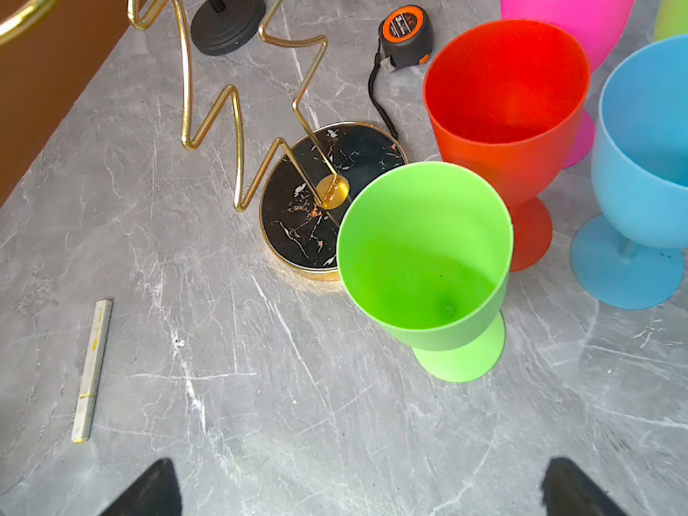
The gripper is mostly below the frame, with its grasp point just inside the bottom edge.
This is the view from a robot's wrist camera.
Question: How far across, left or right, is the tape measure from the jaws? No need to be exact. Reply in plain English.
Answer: My estimate is 39 mm to the right.

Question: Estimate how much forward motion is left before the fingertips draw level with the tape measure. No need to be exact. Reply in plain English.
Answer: Roughly 425 mm.

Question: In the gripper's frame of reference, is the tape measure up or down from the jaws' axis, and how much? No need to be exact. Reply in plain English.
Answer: 48 mm up relative to the gripper axis.

